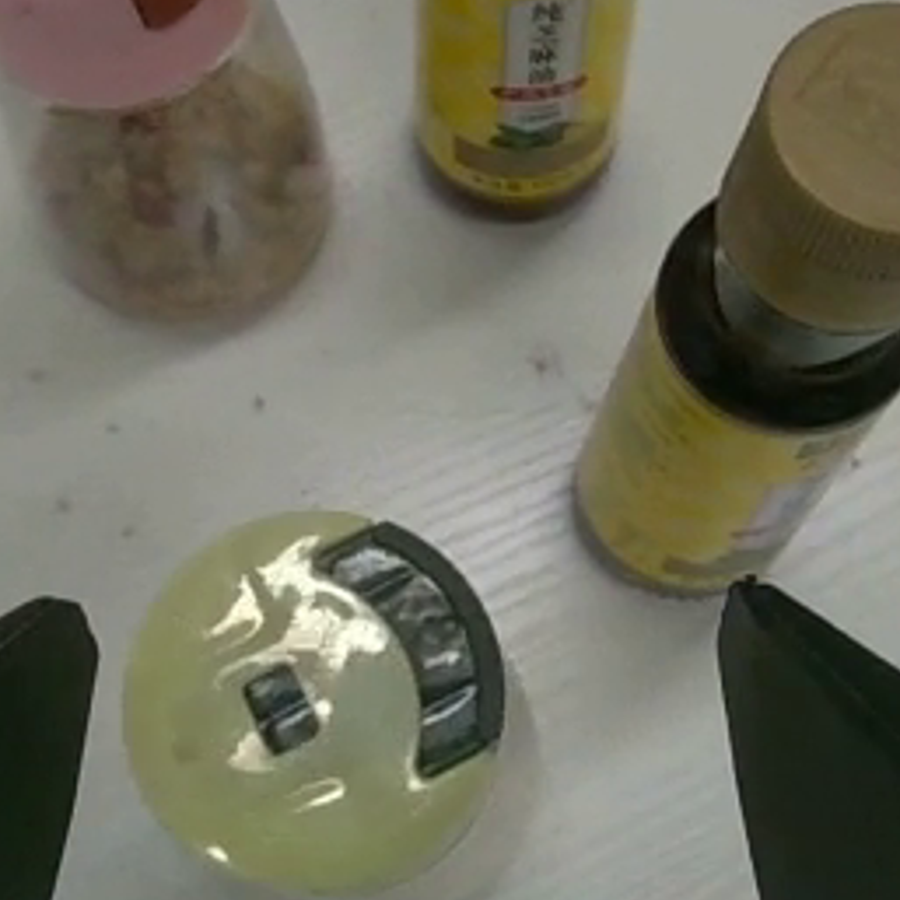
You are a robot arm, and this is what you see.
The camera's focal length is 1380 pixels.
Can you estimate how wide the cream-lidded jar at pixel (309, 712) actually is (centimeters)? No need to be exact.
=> 5 cm
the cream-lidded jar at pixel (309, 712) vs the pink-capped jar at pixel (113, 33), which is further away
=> The pink-capped jar
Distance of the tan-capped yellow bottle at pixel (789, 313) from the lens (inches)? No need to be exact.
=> 6 in
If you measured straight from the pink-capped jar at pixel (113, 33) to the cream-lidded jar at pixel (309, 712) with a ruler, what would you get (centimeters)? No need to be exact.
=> 11 cm
